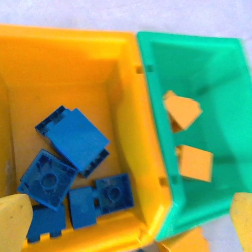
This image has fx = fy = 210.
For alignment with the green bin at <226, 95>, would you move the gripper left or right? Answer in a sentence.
For alignment with the green bin at <226, 95>, the direction of travel is right.
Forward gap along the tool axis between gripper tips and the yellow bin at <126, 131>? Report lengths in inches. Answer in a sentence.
Moving straight along its axis, the tool tip reaches the level of the yellow bin at <126, 131> after 4.0 in.
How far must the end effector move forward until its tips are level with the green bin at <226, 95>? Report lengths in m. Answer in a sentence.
The forward distance from the fingertips along the gripper's pointing direction to the green bin at <226, 95> is 0.154 m.
